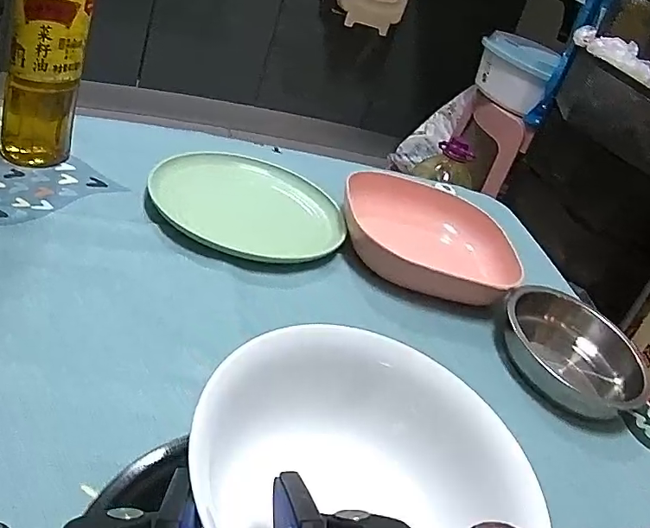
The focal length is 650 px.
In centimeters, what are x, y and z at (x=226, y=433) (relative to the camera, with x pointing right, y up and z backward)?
(-2.4, -4.1, -15.3)

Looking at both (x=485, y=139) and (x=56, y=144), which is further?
(x=485, y=139)

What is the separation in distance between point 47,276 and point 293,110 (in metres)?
1.598

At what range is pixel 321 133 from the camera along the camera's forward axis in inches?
75.96

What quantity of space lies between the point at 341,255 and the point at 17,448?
270mm

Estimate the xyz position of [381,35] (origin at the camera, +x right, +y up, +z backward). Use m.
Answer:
(0.163, 0.609, -1.659)

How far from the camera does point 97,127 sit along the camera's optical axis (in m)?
0.509

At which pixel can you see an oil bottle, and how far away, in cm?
(48, 25), 37.6 cm

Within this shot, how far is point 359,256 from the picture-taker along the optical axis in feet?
1.476

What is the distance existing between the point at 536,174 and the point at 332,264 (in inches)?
38.47

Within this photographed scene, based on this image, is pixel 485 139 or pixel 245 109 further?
pixel 245 109

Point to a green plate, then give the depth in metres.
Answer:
[243,206], 0.464 metres

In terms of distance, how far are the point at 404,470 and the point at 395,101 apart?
5.942 feet

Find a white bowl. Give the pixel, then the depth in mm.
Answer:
(364, 440), 188 mm

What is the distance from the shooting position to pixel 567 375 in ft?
1.425

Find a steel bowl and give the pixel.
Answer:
[576,353]

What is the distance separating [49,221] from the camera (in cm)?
38.2

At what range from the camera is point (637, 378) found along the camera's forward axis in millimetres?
430

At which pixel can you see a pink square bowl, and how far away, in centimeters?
[433,237], 52.6 centimeters

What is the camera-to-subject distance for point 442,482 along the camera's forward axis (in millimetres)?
185

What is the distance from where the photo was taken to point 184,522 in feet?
0.352

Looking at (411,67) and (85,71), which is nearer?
(85,71)
